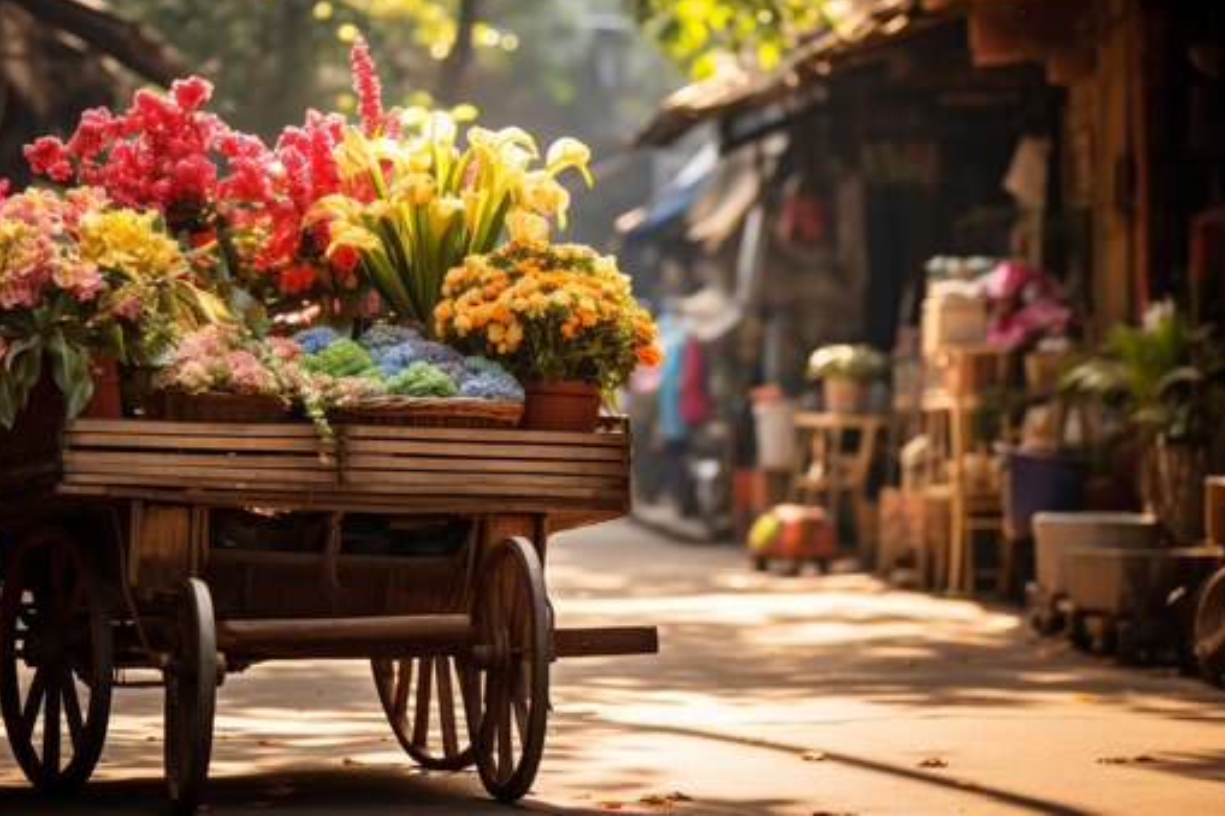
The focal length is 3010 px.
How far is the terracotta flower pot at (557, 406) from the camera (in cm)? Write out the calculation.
Opposite edges: (524, 402), (602, 404)
Actual span ≈ 26.3 cm
Span in pixels = √((602 − 524)² + (404 − 402)²) = 78 px
Distance from the camera = focal length × actual span ÷ span in pixels = 3010 × 26.3 ÷ 78 = 1014.9 cm
